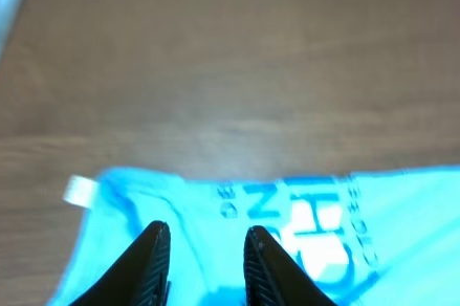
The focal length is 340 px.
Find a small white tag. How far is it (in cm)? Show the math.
Location: (81, 187)
Endpoints: (76, 205), (85, 177)
Span in the image = sqrt((85 - 76)^2 + (205 - 177)^2) = 29 px
Physical span: about 2.8 cm
Depth = focal length * physical span / span in the image = 340 * 2.8 / 29 = 32.8 cm
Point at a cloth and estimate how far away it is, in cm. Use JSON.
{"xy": [421, 237], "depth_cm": 35.7}
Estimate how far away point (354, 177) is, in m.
0.377
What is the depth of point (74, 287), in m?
0.298
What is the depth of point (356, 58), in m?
0.455
